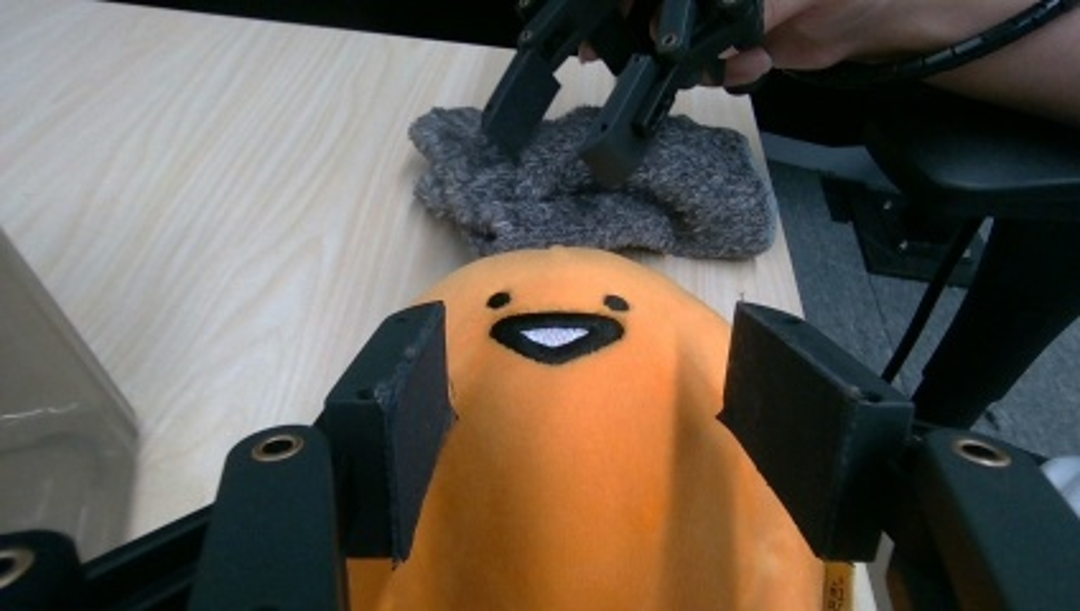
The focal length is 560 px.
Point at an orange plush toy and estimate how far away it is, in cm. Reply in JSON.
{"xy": [602, 505], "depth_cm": 8.2}
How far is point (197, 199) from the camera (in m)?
0.282
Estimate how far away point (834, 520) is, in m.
0.071
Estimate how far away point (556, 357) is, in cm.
10.1
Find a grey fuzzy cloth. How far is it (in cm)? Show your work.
Pixel: (691, 210)
Opposite edges: (420, 179), (767, 183)
Apparent size = sqrt((767 - 420)^2 + (183 - 179)^2) = 347 px
Real size ≈ 16.8 cm
Distance = focal length * real size / apparent size = 560 * 16.8 / 347 = 27.1 cm
